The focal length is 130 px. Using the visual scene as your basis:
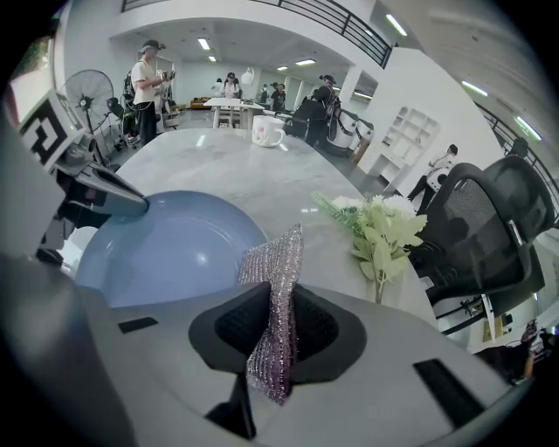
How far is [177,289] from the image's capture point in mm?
117

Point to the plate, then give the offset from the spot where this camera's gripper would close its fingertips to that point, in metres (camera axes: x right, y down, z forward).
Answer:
(174, 248), offset (-0.131, -0.015, 0.035)

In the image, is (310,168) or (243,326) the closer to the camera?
(243,326)

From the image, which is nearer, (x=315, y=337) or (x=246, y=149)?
(x=315, y=337)

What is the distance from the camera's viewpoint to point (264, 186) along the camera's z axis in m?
0.27

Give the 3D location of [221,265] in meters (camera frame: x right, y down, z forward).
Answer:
(-0.071, 0.056, 0.145)

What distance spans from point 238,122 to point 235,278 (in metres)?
2.41

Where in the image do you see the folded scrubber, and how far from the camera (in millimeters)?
(274, 280), 99 millimeters

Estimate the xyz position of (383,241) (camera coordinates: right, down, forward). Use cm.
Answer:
(16.0, 3.5, 17.5)

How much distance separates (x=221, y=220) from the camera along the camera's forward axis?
0.557 feet

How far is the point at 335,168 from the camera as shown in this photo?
0.45m

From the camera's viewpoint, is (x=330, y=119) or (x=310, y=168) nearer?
(x=310, y=168)

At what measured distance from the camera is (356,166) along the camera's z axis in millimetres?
2911

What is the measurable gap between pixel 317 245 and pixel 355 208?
0.401 feet

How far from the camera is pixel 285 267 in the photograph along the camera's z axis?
102mm

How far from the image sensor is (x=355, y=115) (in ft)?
7.71

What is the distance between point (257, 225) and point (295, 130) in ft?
7.42

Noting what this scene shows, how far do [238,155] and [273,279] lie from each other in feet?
1.14

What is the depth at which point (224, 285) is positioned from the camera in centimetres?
13.3
